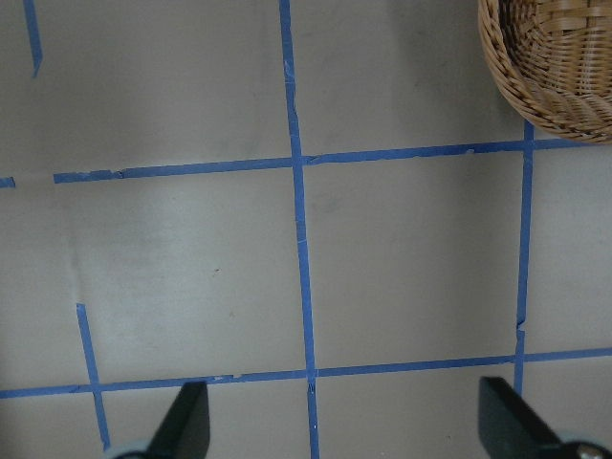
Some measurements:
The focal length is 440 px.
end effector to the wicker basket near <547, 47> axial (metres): 0.285
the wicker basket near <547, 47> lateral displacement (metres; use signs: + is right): 0.215
